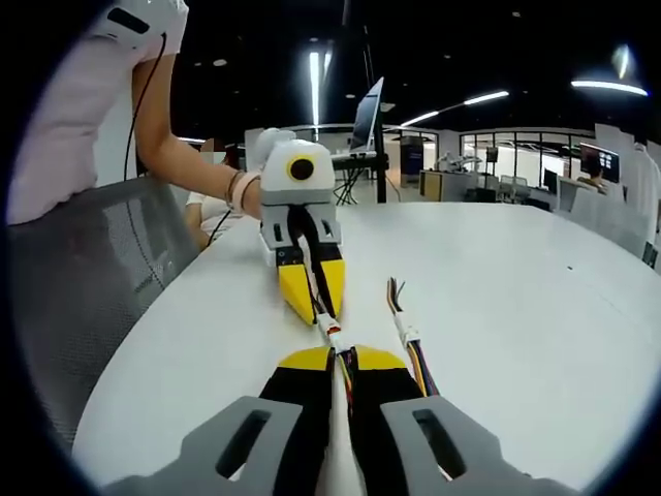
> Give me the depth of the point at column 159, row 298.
About 0.200 m.
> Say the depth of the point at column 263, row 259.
About 0.297 m.
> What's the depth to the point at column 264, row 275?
About 0.256 m.
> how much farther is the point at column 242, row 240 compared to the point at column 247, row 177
About 0.124 m.
